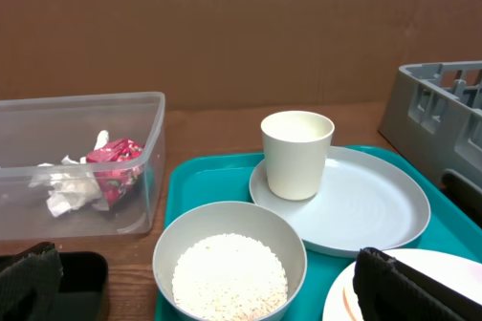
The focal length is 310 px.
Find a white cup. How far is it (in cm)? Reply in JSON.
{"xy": [297, 130], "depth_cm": 36.0}
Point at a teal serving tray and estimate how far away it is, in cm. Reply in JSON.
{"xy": [210, 179], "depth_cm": 41.0}
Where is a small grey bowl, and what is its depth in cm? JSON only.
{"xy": [223, 217], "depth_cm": 30.0}
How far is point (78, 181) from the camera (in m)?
0.28
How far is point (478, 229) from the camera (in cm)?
29.1
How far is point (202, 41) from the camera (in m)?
0.57
